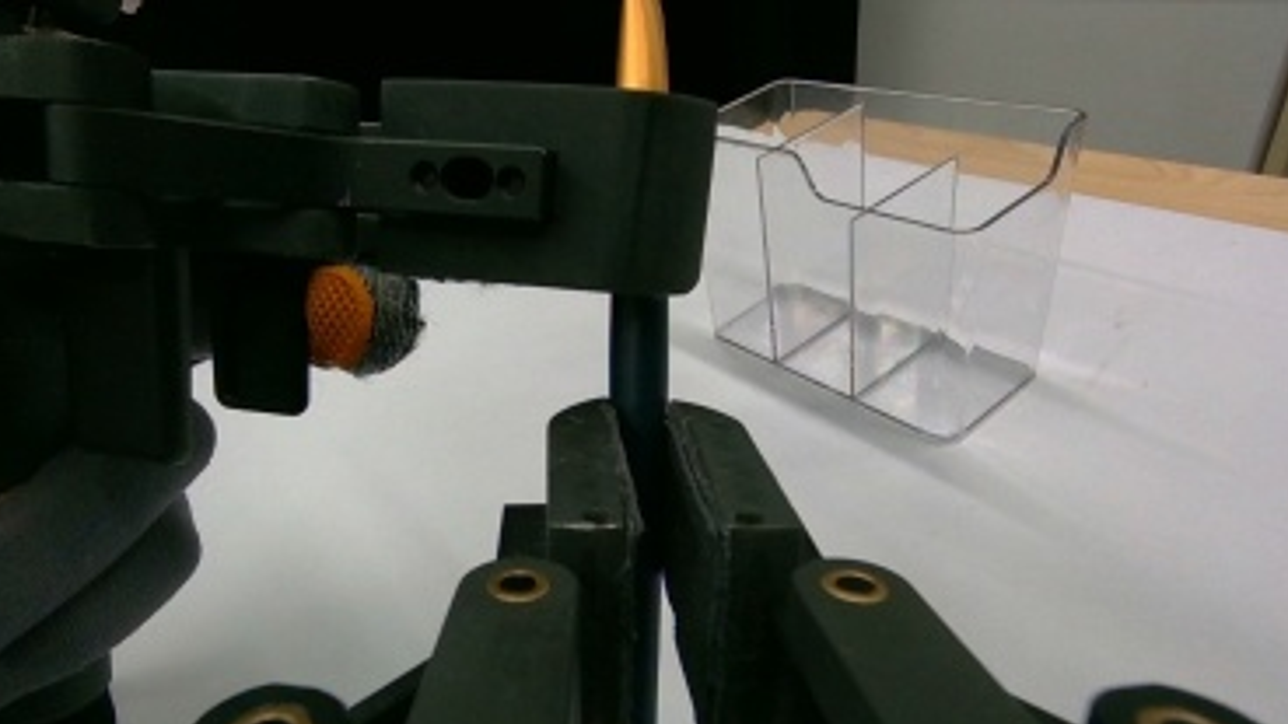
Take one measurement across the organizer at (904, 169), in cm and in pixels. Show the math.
Real span ~ 11.9 cm
Opposite edges: (871, 406), (904, 93)
Span in the image = sqrt((904 - 871)**2 + (406 - 93)**2) = 315 px
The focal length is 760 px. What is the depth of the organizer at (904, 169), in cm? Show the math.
Depth = focal length * real span / span in the image = 760 * 11.9 / 315 = 28.7 cm
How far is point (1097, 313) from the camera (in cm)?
31.5
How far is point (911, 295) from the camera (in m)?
0.252
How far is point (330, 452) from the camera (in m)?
0.364
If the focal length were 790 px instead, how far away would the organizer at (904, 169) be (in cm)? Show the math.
Depth = focal length * real span / span in the image = 790 * 11.9 / 315 = 29.8 cm
